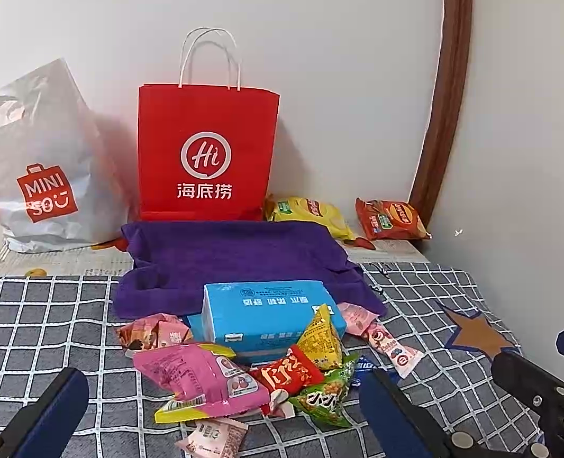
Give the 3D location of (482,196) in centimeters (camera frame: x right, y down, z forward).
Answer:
(48.6, -9.5, 67.6)

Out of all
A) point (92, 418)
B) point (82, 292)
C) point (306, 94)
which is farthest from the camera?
point (306, 94)

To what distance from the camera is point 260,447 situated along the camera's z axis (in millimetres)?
248

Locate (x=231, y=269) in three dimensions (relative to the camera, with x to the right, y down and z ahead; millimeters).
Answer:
(-79, 64, 501)

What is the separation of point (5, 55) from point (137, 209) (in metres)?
0.428

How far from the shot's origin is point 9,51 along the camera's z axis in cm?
37.8

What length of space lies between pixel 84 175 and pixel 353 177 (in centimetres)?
58.9

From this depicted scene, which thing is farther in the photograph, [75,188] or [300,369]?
[75,188]

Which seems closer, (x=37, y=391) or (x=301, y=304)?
(x=37, y=391)

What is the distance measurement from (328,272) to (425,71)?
592 mm

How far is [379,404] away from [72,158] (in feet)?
1.617

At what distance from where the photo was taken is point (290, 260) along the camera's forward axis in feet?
1.832

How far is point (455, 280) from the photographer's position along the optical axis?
2.086ft

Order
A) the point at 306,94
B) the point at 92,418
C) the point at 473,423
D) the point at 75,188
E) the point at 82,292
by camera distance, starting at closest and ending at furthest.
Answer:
the point at 92,418 < the point at 473,423 < the point at 82,292 < the point at 75,188 < the point at 306,94

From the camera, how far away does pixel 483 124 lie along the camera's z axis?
2.145 feet

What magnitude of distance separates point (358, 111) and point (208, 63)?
34.8 centimetres

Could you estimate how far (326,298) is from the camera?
1.285 feet

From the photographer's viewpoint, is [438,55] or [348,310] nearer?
[348,310]

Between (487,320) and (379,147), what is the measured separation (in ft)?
1.523

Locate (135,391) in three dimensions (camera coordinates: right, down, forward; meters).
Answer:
(-0.144, 0.162, 0.272)

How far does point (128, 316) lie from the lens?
36.3cm

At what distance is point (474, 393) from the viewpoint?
1.141ft

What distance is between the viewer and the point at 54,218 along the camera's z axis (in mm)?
436
